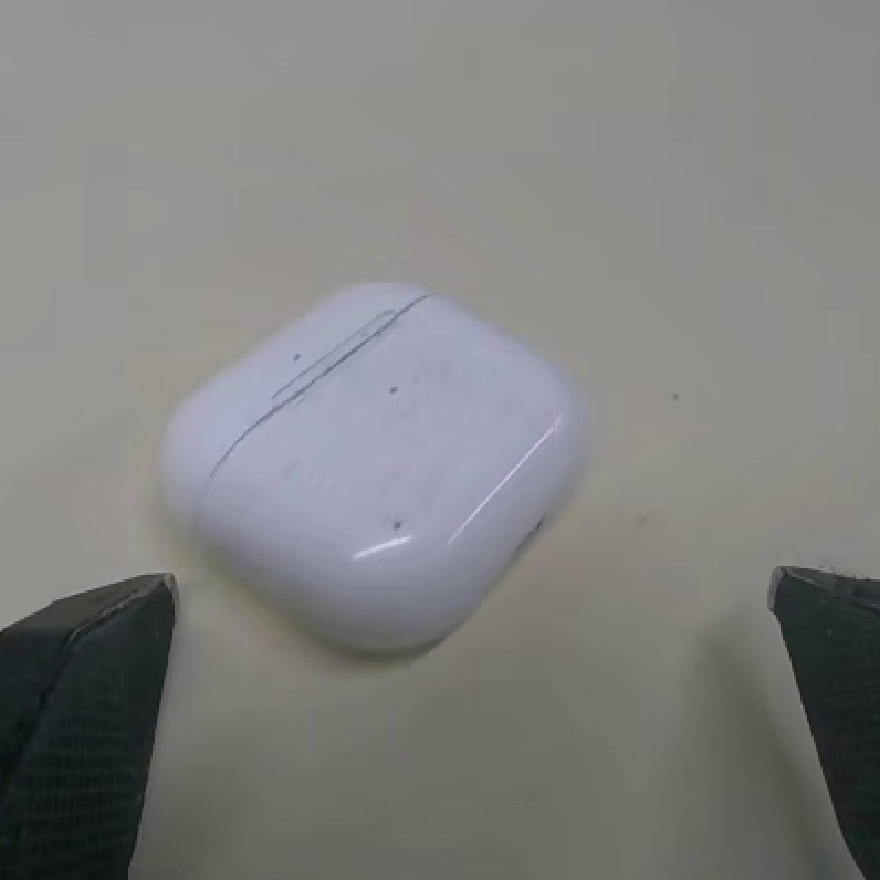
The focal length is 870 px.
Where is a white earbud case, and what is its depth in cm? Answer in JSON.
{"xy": [374, 463], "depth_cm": 10.6}
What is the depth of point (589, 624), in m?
0.114
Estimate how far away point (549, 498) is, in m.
0.112
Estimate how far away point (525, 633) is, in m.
0.114
